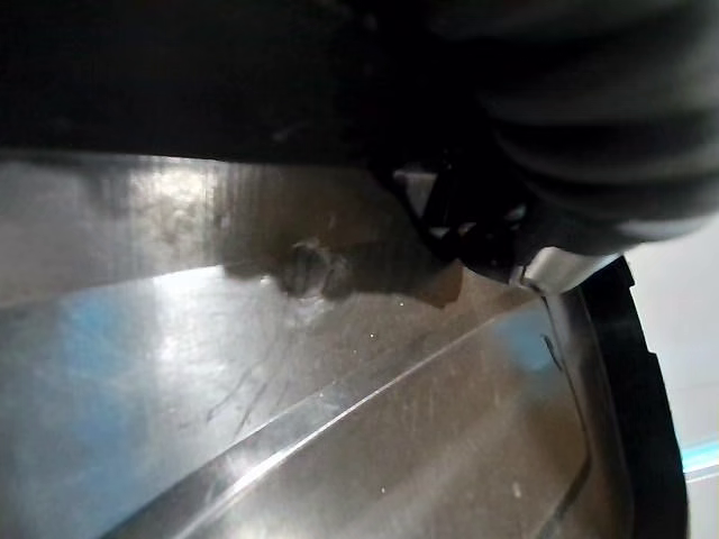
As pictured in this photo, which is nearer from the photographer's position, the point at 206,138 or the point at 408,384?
the point at 206,138

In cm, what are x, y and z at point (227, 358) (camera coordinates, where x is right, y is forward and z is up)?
(-2.6, 6.2, -1.4)

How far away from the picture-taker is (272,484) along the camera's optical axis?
0.223 ft

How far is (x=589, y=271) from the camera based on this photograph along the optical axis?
0.079 m

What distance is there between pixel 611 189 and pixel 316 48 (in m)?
0.079

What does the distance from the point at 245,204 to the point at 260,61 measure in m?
0.026

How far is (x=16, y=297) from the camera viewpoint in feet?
0.149

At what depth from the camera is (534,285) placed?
9.3 centimetres

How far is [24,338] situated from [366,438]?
69 millimetres

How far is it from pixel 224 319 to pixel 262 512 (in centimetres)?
4.2

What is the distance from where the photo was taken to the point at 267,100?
65 millimetres

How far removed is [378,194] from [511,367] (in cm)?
8.5

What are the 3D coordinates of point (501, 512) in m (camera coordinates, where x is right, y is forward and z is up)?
(0.051, 0.130, -0.090)

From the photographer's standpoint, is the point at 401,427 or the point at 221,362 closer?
the point at 221,362

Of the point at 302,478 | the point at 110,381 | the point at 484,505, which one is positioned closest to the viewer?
the point at 110,381

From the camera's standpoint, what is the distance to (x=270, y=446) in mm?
66

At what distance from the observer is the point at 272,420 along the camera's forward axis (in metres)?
0.067

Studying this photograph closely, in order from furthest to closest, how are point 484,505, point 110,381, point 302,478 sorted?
point 484,505
point 302,478
point 110,381

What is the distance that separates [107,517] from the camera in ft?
0.175

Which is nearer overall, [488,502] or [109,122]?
[109,122]

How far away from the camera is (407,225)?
111mm

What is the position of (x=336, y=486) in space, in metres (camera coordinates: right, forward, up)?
(-0.008, 0.081, -0.050)
